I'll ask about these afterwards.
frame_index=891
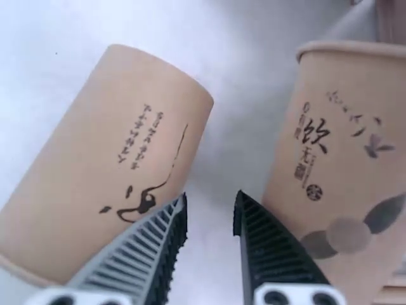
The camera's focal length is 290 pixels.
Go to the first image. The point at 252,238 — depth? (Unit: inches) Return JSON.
{"answer_in": 5}
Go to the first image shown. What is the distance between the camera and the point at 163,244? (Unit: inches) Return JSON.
{"answer_in": 5}
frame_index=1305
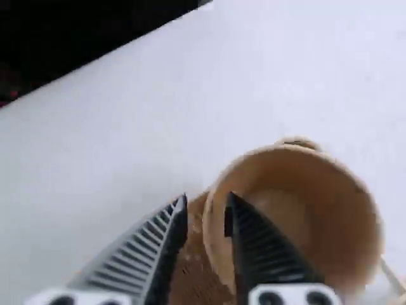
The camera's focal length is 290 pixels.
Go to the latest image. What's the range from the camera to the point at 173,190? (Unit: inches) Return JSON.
{"answer_in": 10}
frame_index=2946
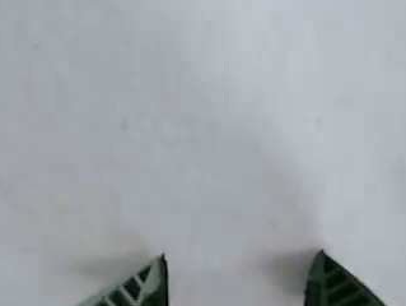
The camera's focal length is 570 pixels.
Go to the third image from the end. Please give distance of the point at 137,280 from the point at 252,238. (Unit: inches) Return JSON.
{"answer_in": 2}
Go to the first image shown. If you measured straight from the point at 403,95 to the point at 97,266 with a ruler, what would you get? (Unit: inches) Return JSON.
{"answer_in": 5}
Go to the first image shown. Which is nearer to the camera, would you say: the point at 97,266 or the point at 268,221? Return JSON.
{"answer": "point at 97,266"}
